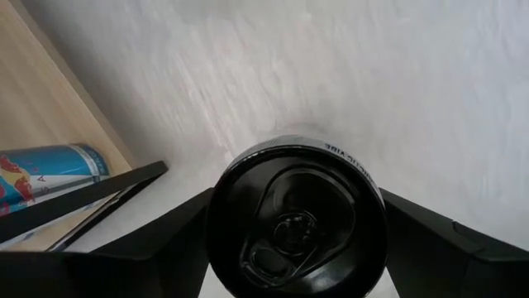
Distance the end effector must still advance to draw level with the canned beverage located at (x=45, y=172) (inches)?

around 1.8 in

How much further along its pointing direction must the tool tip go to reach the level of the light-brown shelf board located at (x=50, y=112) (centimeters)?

around 10.7 cm

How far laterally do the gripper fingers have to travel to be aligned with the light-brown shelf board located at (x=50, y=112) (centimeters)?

left: 17.9 cm

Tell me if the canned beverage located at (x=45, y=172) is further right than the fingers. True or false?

false

